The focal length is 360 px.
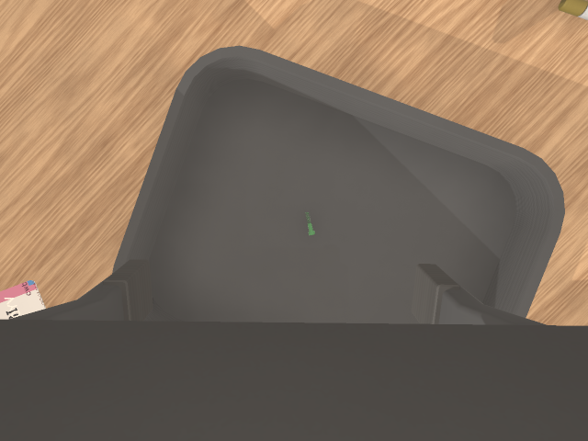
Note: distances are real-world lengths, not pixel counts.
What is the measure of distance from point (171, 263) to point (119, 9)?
0.186 metres

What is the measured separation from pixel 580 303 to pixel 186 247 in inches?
11.33

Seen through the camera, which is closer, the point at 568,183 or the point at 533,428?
the point at 533,428

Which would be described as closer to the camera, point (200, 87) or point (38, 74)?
point (200, 87)

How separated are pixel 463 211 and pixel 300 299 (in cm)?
13.2

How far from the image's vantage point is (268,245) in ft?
0.849

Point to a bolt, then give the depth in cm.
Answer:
[310, 225], 25.4 cm

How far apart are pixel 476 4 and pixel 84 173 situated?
30.5 centimetres

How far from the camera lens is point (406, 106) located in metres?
0.216

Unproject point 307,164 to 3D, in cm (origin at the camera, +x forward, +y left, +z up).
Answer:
(25.6, -1.0, 4.0)

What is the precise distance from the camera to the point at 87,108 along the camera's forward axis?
260 millimetres

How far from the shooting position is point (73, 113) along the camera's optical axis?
0.854 feet

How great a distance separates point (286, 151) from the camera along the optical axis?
25.6cm

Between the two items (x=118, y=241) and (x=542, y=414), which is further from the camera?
(x=118, y=241)

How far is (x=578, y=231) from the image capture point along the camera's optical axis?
0.258 metres

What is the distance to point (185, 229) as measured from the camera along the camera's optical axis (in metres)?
0.259

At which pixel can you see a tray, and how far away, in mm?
[356,193], 256 mm

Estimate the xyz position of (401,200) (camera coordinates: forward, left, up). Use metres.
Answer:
(0.256, -0.077, 0.014)

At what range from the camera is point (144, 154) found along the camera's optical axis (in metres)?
0.261
